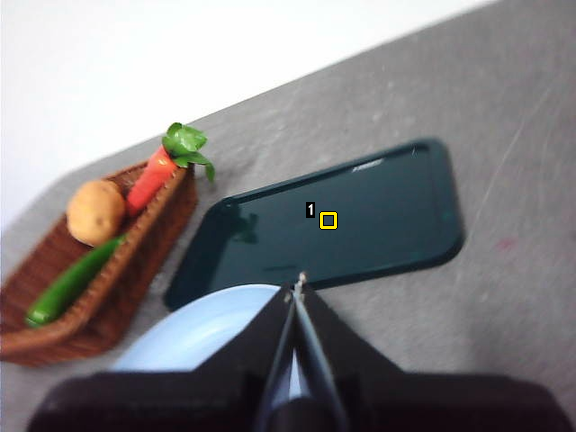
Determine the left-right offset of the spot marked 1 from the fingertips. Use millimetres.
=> right: 31mm
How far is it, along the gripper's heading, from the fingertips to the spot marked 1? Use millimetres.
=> 221mm
